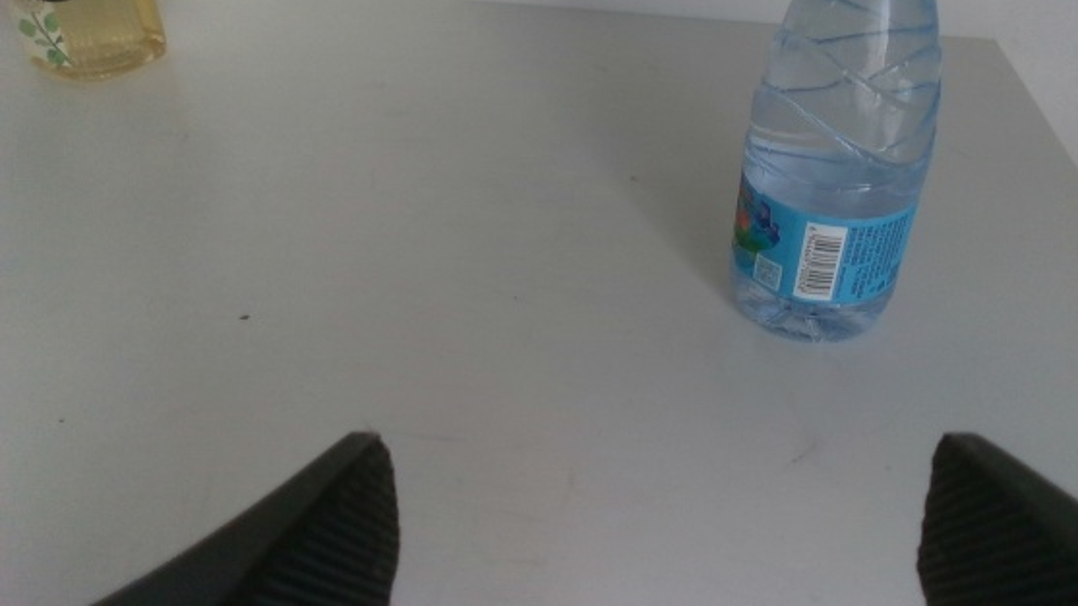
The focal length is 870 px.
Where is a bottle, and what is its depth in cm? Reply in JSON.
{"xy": [844, 99], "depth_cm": 27.7}
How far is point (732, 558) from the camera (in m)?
0.260
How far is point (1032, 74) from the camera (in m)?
0.597
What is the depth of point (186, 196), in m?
0.409
